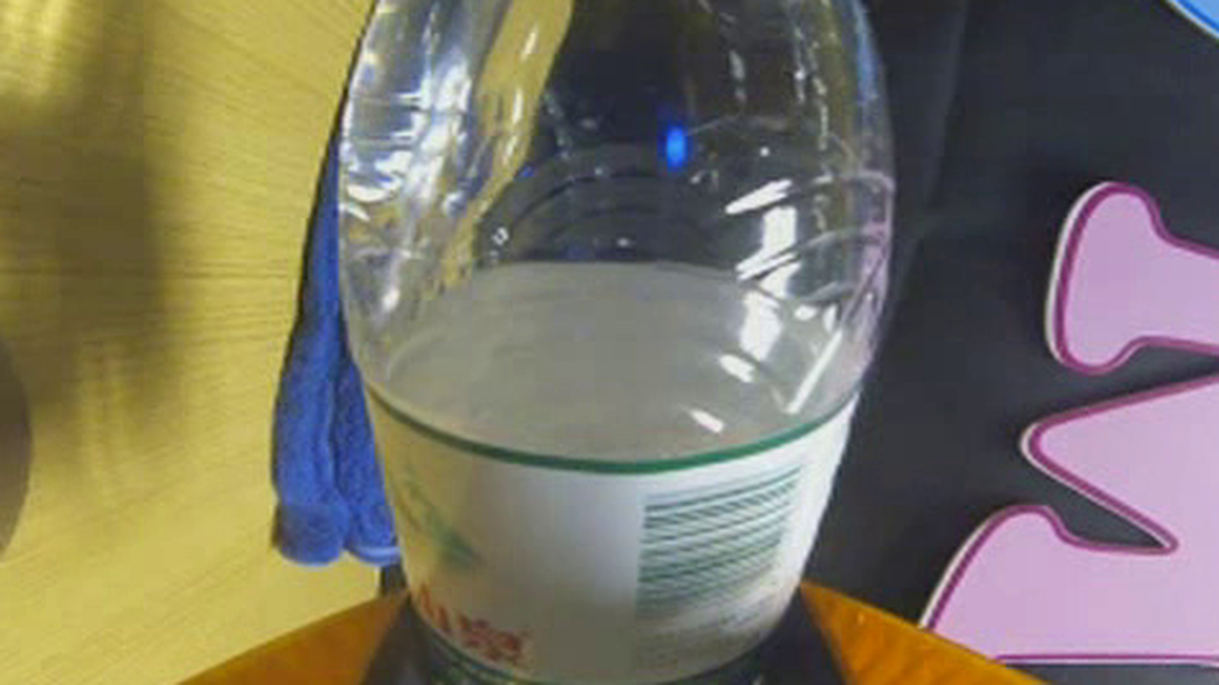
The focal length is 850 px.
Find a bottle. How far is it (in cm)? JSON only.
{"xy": [612, 168], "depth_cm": 8.1}
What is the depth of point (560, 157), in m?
0.081
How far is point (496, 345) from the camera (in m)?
0.090
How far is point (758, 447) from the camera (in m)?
0.093
